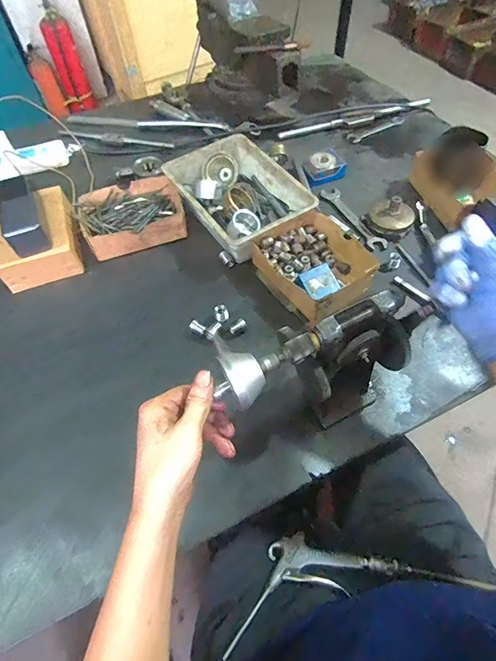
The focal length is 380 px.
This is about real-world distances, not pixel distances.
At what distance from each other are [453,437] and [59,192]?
1.140 meters

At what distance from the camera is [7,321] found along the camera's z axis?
1.932ft

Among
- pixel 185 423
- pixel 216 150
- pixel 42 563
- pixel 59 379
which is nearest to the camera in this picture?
pixel 185 423

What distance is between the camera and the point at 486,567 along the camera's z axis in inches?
19.70

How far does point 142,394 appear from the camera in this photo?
1.756 ft

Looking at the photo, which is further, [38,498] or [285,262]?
[285,262]

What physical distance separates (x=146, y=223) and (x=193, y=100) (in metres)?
0.457

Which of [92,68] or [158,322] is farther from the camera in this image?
[92,68]

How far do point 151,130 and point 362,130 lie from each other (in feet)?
1.552

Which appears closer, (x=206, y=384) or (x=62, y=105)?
(x=206, y=384)

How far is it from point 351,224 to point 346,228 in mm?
34

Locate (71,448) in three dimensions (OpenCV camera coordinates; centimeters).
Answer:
(-21.6, 14.4, 46.4)

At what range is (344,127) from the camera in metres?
0.849

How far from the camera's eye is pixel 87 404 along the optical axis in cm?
50.5

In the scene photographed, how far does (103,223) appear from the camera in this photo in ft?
2.142

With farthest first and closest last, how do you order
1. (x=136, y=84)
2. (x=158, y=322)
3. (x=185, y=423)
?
(x=136, y=84) > (x=158, y=322) > (x=185, y=423)

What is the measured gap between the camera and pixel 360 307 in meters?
0.381

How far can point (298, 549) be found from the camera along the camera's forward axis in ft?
1.716

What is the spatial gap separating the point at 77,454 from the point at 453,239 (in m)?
0.480

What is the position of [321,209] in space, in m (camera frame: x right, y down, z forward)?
(0.138, -0.227, 0.713)

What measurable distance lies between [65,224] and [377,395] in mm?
555

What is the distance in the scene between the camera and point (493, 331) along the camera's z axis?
14.01 inches

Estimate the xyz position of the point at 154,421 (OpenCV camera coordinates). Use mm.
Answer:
(-76, 74, 309)
